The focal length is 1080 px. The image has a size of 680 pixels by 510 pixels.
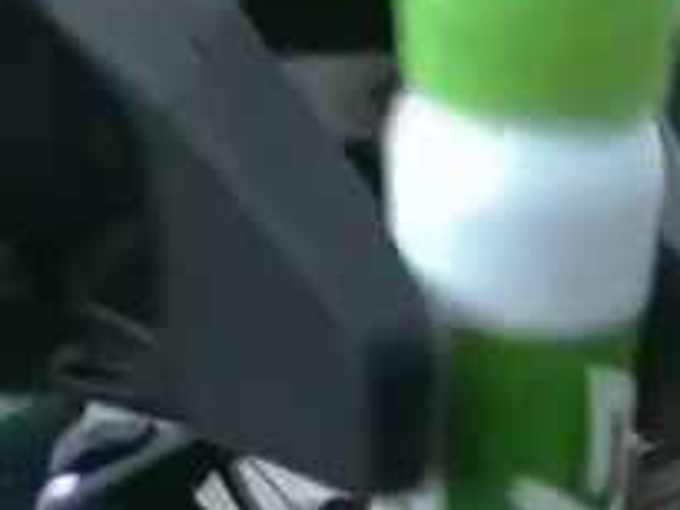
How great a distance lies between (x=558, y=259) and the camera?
2.65 inches

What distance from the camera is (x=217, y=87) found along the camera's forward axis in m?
0.09

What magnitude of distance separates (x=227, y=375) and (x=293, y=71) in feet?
0.22

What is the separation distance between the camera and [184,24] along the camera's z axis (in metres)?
0.10

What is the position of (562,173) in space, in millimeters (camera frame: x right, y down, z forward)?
(14, -5, 66)

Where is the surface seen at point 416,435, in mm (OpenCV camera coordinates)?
(5, 11, 67)

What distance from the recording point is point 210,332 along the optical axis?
0.287 feet

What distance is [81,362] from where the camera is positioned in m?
0.12

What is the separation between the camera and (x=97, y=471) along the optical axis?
3.479ft

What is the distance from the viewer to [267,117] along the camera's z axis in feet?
0.29

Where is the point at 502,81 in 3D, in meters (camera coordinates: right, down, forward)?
(0.010, -0.011, 0.066)

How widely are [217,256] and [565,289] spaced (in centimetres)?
2.9

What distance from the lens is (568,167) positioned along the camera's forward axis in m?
0.07

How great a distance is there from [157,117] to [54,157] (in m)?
0.03

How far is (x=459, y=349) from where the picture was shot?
71mm
